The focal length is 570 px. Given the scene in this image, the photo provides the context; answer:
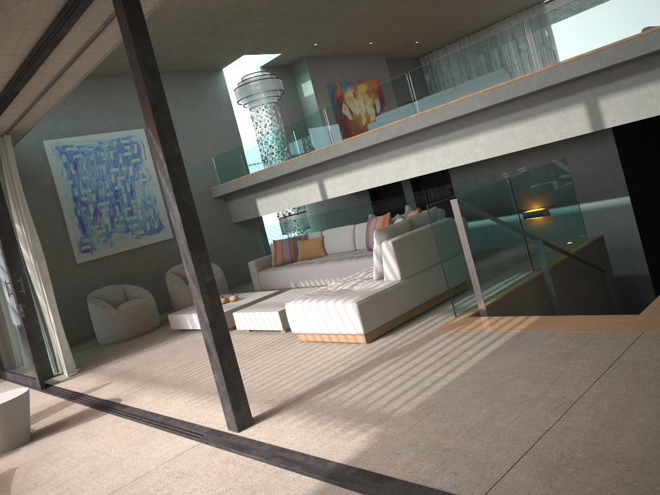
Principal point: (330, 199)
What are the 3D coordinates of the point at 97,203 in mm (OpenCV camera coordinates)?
(-3889, 61, 9534)

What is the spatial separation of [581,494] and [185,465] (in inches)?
86.5

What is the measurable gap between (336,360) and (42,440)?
2427 mm

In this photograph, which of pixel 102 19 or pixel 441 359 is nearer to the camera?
pixel 441 359

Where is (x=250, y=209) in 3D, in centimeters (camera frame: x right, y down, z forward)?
(-149, 18, 1068)

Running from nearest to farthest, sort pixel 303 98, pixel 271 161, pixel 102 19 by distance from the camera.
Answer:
pixel 102 19 < pixel 271 161 < pixel 303 98

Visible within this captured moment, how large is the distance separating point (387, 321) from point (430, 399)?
1587 millimetres

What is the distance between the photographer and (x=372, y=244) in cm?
735

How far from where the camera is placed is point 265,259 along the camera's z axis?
8.90m

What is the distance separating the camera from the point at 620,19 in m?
5.44

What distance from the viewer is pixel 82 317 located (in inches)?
359

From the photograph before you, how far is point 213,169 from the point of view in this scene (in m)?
11.1

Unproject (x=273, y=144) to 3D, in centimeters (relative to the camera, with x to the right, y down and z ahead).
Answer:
(-95, -94, 964)

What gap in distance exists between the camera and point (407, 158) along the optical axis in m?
7.74

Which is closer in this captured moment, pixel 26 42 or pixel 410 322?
pixel 26 42

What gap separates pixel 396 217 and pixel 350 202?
12.6ft

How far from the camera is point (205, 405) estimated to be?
426 centimetres

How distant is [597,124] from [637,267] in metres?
2.65

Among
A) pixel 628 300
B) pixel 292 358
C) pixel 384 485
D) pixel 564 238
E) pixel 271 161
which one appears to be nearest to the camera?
pixel 384 485

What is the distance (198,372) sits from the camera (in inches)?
207

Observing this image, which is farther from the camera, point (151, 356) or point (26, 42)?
point (151, 356)

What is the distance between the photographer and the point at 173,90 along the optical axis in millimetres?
10836

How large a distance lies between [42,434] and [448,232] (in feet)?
12.4
